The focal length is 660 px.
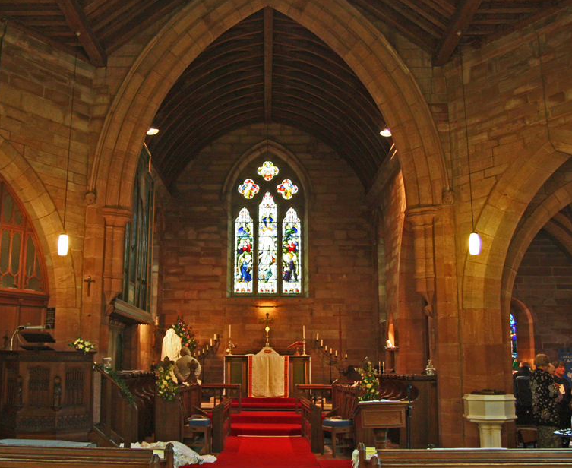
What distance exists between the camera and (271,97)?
47.9ft

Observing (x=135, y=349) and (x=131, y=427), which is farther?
(x=135, y=349)

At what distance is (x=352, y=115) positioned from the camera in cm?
1340

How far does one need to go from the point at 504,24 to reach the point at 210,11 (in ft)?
13.0

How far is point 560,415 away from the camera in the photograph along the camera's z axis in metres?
7.79

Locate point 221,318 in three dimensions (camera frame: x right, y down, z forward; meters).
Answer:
(-1.49, 1.96, 15.21)

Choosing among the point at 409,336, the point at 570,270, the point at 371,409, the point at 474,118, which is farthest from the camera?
the point at 570,270

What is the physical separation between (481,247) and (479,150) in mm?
1279

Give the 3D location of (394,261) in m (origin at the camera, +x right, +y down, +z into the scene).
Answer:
(2.03, 0.52, 12.34)

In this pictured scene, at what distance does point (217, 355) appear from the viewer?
14919mm

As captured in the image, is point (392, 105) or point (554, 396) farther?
point (392, 105)

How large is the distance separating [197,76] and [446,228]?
5.72 metres

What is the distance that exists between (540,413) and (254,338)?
8228mm

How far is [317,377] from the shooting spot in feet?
48.9

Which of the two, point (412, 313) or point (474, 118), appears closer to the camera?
point (474, 118)

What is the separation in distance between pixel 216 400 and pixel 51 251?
648cm

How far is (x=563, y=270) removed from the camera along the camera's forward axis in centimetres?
1398

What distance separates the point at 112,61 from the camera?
9.25 m

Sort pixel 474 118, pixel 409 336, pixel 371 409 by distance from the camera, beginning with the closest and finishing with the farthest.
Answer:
pixel 371 409, pixel 474 118, pixel 409 336

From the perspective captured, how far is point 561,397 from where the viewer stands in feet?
27.1

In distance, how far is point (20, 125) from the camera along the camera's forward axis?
8.16 meters

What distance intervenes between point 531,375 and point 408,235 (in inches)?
153

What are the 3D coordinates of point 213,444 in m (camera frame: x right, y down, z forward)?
(-0.92, 2.65, 8.29)
